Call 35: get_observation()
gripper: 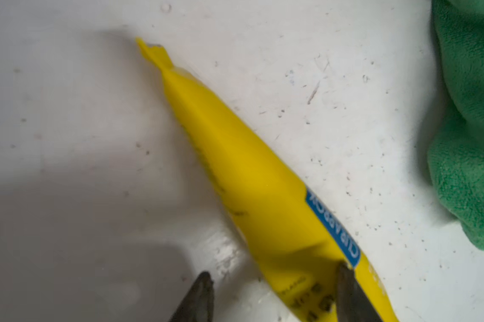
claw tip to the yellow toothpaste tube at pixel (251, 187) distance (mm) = 32
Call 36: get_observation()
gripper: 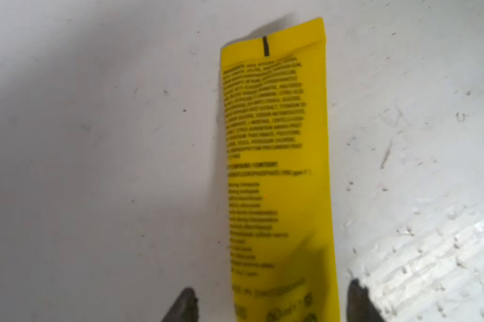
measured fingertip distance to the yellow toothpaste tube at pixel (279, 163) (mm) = 39
